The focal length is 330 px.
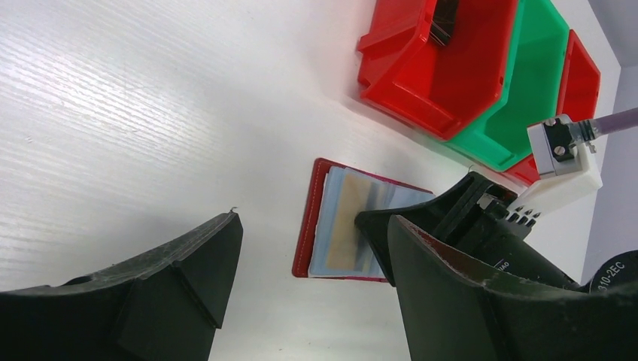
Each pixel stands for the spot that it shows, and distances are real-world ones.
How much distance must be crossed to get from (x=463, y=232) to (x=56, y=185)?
251 millimetres

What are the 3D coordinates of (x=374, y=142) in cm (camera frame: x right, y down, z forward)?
(5.0, -4.1, 32.3)

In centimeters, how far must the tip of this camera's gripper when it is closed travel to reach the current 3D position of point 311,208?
13.6

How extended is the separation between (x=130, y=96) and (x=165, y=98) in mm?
20

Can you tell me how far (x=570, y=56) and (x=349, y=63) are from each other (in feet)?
0.927

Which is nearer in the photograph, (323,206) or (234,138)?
(234,138)

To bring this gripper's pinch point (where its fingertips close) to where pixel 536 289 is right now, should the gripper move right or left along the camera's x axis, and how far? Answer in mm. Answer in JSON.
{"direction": "right", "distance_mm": 48}

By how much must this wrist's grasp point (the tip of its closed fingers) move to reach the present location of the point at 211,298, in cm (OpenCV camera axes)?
(-3.4, 2.3, -3.6)

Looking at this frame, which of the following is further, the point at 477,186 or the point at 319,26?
the point at 319,26

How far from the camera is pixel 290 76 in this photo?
267 millimetres

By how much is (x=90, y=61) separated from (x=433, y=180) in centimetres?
33.2

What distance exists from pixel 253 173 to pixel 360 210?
0.363 ft

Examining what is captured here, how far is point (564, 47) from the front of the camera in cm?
37.8

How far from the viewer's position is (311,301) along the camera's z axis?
11.47 inches

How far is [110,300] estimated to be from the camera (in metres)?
0.061

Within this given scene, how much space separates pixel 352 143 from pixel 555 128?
15.8 centimetres

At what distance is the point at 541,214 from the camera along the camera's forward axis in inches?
8.98

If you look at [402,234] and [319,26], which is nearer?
[402,234]

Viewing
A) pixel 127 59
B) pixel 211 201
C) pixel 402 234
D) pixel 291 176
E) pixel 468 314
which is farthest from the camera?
pixel 291 176

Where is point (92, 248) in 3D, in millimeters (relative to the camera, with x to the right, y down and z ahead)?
(-142, 39, 198)

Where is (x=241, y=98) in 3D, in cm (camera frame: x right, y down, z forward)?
(-6.2, -6.5, 24.5)

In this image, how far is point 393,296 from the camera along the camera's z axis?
352 millimetres

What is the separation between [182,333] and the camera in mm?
91

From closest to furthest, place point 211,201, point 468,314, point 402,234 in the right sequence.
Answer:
point 468,314
point 402,234
point 211,201

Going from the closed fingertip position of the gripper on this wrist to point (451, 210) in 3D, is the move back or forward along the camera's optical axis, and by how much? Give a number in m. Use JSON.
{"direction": "forward", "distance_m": 0.070}

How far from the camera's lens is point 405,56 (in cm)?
24.8

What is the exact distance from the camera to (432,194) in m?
0.371
